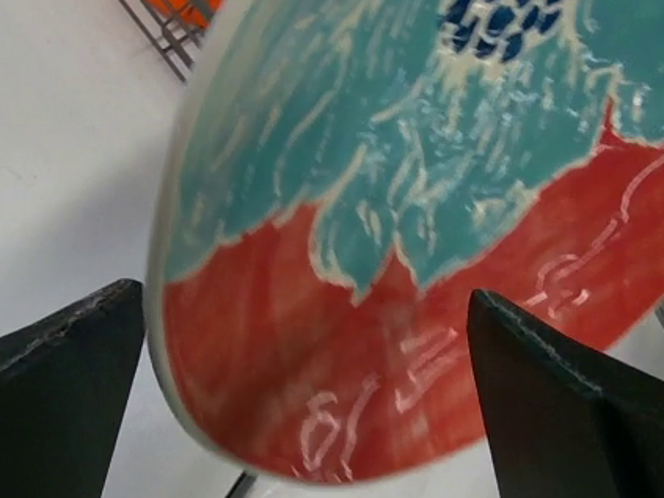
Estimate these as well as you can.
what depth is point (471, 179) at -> Roughly 0.167 metres from the viewpoint.
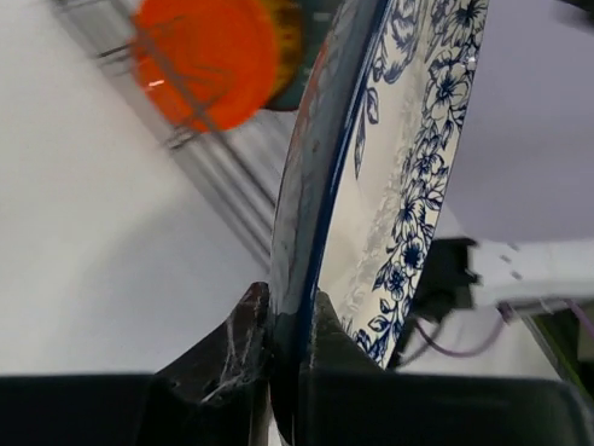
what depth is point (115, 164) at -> Roughly 0.450 metres from the viewpoint.
